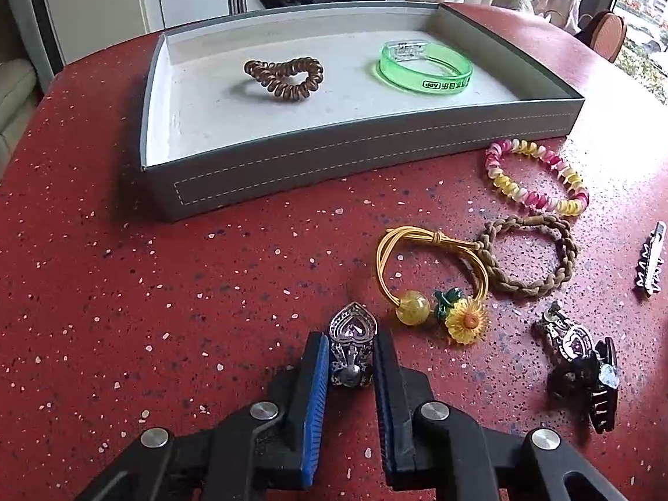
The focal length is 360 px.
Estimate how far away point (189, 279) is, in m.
0.15
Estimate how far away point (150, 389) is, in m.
0.12
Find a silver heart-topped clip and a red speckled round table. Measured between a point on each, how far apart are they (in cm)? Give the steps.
Silver heart-topped clip: at (352, 345), depth ≈ 12.4 cm
Red speckled round table: at (114, 293), depth ≈ 14.2 cm
Difference across the image ≈ 11.3 cm
Depth difference = 14.2 − 12.4 = 1.8 cm
Distance = √(difference across the image² + depth difference²) = √(11.3² + 1.8²) = 11.4 cm
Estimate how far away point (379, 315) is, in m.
0.14
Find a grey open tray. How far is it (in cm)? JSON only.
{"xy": [347, 155], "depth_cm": 17.8}
